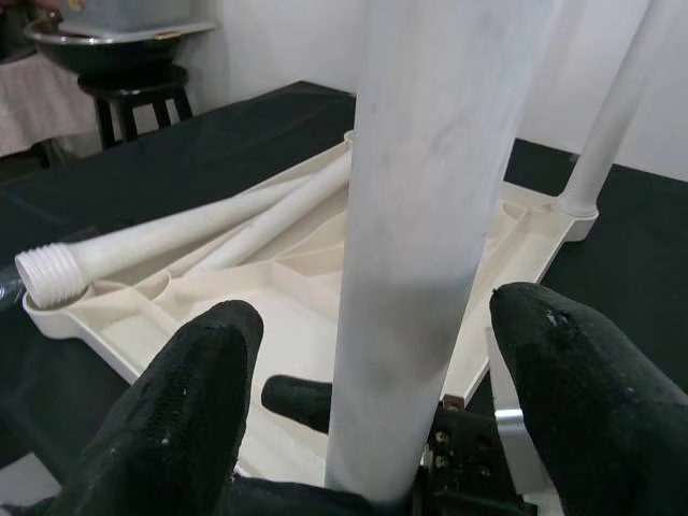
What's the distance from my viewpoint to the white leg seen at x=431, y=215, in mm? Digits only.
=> 83
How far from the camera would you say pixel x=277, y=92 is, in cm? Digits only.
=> 85.4
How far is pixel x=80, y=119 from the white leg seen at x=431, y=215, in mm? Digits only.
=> 1182
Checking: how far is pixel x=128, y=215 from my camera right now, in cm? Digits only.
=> 51.0
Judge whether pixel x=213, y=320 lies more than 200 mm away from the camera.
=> no
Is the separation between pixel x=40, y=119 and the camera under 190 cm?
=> yes
